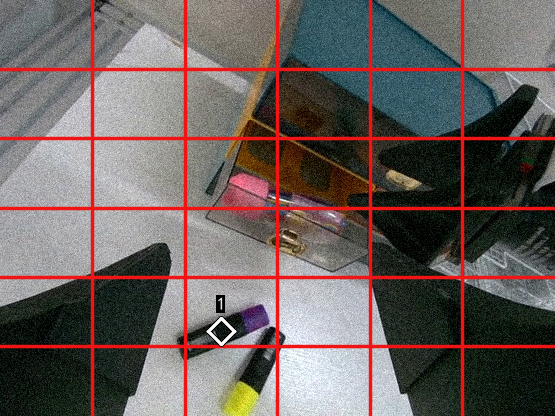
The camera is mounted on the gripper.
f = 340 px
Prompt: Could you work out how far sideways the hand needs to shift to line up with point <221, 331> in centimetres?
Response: Centering the tool tip on point <221, 331> calls for a sideways translation of 5.7cm left.

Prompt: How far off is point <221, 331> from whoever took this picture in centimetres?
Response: The camera sees point <221, 331> at a depth of 36.5cm.

